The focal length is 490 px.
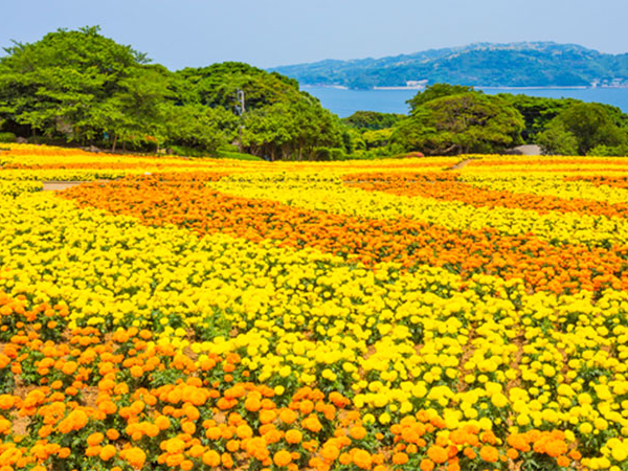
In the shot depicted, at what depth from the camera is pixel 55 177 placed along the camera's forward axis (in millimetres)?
20396

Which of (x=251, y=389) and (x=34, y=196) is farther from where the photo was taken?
(x=34, y=196)

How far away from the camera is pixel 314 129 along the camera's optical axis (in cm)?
4807

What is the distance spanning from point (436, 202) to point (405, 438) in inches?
493

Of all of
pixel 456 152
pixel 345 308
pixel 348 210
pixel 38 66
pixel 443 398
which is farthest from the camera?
pixel 456 152

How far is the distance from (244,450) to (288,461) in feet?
3.33

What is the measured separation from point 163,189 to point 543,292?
1287cm

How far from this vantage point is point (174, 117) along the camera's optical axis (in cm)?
4136

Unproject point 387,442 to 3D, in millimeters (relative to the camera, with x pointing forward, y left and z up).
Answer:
(4815, -725, -2026)

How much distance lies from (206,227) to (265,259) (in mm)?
3034

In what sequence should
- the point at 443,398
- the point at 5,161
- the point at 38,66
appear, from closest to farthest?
the point at 443,398
the point at 5,161
the point at 38,66

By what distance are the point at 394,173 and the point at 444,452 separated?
69.7ft

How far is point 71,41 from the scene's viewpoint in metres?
39.5

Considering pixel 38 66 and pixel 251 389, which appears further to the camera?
pixel 38 66

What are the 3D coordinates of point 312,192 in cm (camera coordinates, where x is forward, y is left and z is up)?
(1807, 5, 159)

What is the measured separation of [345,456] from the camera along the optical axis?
418cm

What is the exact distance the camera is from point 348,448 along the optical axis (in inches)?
184

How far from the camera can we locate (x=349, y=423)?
16.3 ft

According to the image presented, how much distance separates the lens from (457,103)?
50720 mm

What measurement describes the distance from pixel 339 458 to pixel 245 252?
6066 millimetres

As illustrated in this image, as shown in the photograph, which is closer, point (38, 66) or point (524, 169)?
point (524, 169)

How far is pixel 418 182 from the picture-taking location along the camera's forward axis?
2131 centimetres

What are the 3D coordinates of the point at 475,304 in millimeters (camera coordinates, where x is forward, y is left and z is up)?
(7803, -2580, -1093)
